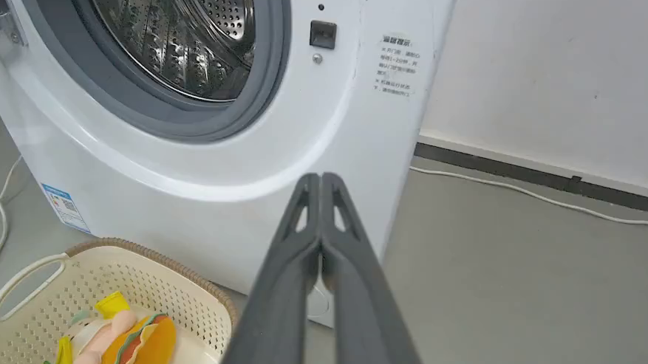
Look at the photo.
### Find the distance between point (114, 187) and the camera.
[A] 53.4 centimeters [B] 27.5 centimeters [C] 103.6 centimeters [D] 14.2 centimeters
[A]

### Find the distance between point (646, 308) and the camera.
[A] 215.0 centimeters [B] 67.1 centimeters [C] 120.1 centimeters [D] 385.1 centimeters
[B]

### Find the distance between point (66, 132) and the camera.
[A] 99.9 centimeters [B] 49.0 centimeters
[B]

